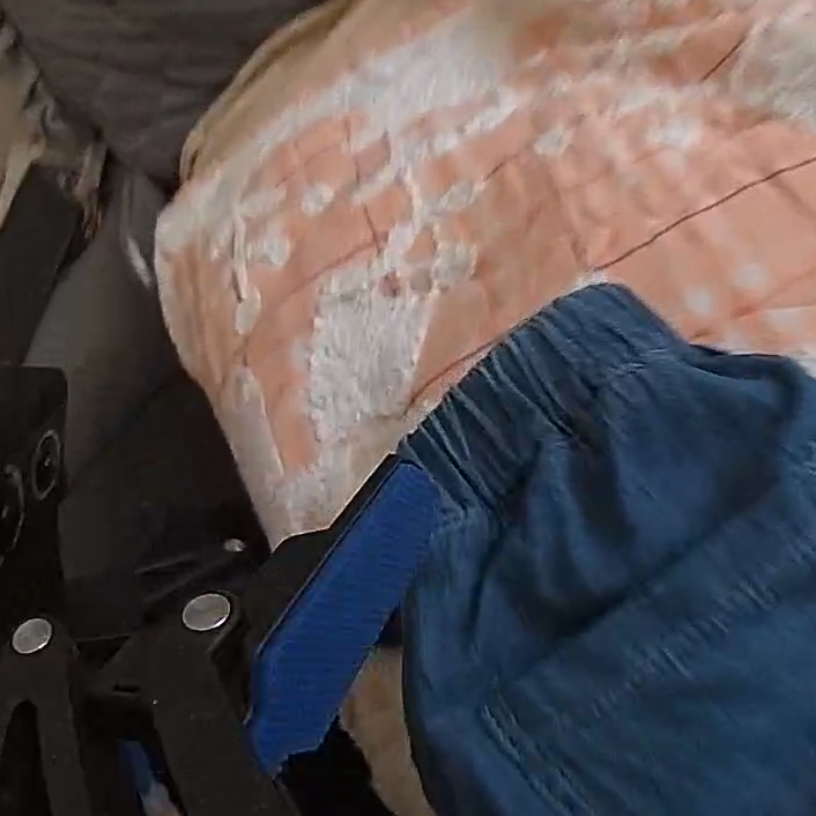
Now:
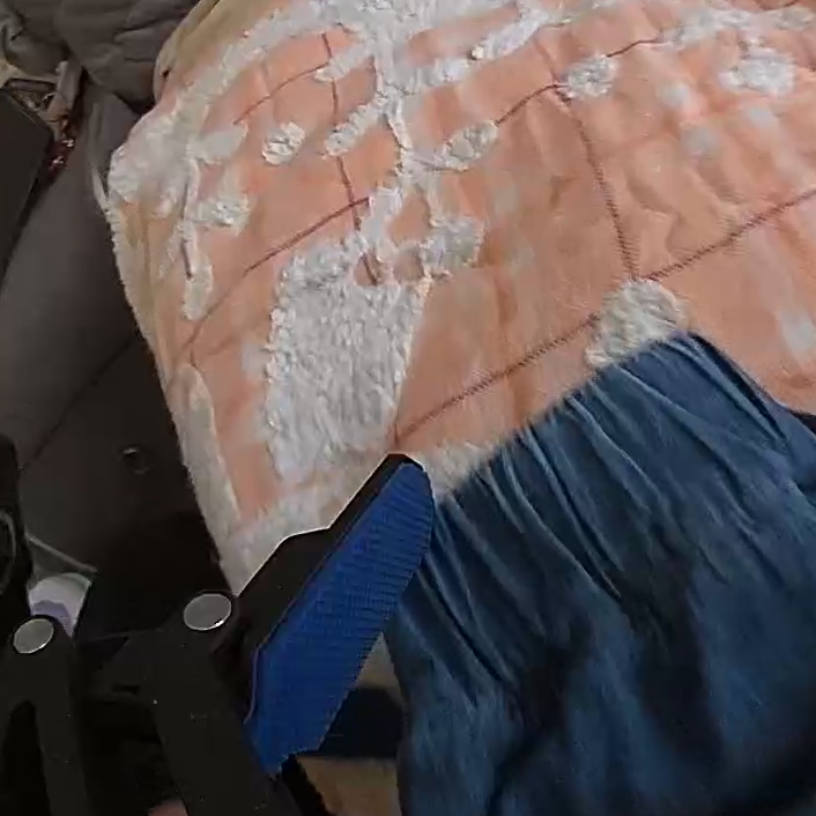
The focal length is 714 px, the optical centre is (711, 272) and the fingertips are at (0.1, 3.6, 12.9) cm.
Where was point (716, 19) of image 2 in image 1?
[645, 95]
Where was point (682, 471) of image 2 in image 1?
[600, 345]
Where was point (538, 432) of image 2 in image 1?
[513, 336]
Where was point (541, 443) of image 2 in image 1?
[515, 341]
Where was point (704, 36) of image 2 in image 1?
[636, 108]
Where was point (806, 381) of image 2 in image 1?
[705, 333]
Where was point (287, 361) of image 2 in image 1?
[326, 353]
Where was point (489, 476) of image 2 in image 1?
[481, 367]
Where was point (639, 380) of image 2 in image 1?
[577, 301]
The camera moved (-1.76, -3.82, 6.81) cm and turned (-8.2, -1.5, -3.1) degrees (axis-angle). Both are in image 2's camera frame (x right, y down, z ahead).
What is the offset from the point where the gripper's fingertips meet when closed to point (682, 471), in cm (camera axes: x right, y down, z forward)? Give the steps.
Match in image 1: (600, 345)
Lens distortion: small
Without the rotation = (600, 345) rotated by (8.2, 1.5, 3.1) degrees = (618, 237)
Disparity in y = 237 - 471 = -234 px
Pixels from centre = 237 - 272 = -35 px
Depth = (focal length * move down - pixels from centre * move ahead) / disparity = (714 * (-3.82) - (-35) * 6.81) / (-234) = (-2727.48 - (-238.35)) / (-234) = -2489.13 / (-234) = 10.6 cm
Right of the camera = (x - centre x) * depth / focal length = (682 - 711) * 10.6 / 714 = -0.4 cm
Down from the camera = (y - centre y) * depth / focal length = (471 - 272) * 10.6 / 714 = 3.0 cm
Offset = (right, down, depth) - fingertips = (-0.4, 3.0, 10.6) - (0.1, 3.6, 12.9) = (-0.5, -0.6, -2.3) cm
Between the fingers? maybe
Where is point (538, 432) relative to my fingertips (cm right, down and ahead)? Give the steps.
Match in image 1: (513, 336)
Lens distortion: small
Without the rotation = (513, 336) rotated by (8.2, 1.5, 3.1) degrees = (533, 223)
Disparity in y = 223 - 432 = -209 px
Pixels from centre = 223 - 272 = -49 px
Depth = (focal length * move down - pixels from centre * move ahead) / disparity = (714 * (-3.82) - (-49) * 6.81) / (-209) = (-2727.48 - (-333.69)) / (-209) = -2393.79 / (-209) = 11.5 cm
Right of the camera ~ -2.9 cm
Down from the camera ~ 2.7 cm
Offset = (right, down, depth) - fingertips = (-2.9, 2.7, 11.5) - (0.1, 3.6, 12.9) = (-3.0, -0.9, -1.4) cm
Between the fingers? maybe
